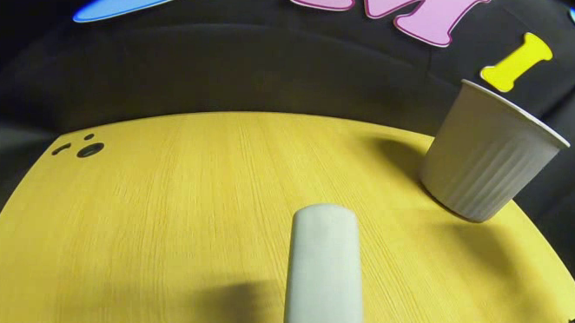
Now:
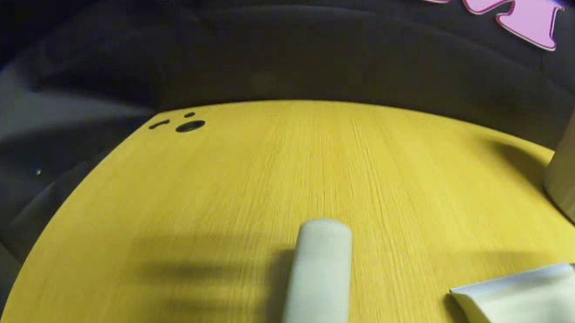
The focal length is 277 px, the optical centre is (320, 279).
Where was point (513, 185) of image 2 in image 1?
[389, 180]
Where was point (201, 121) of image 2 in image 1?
[100, 144]
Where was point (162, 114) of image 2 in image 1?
[63, 137]
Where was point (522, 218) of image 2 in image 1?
[396, 210]
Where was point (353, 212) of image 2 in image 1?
[242, 224]
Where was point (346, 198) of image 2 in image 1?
[236, 212]
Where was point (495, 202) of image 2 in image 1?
[370, 199]
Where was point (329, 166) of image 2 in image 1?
[218, 181]
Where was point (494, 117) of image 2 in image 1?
[374, 113]
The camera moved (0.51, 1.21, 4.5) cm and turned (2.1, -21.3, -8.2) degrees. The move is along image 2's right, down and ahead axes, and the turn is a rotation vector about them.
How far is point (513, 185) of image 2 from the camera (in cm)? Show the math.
In image 1: (389, 180)
Lens distortion: too large to triangulate
Depth ≈ 31.2 cm
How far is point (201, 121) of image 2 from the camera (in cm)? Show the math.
In image 1: (100, 144)
Lens distortion: too large to triangulate
Depth ≈ 37.5 cm
